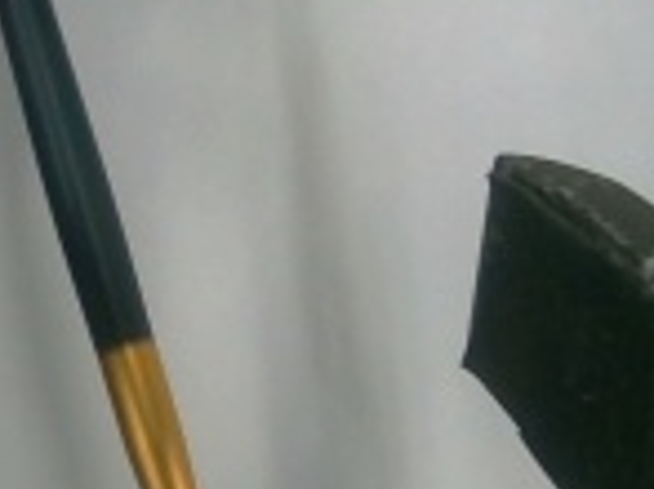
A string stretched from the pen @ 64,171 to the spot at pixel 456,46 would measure 3.9 inches.
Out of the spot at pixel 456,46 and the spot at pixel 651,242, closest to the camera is the spot at pixel 651,242.
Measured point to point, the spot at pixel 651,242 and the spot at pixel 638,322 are 0.3 inches apart.
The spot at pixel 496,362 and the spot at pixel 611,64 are 4.1 inches apart.
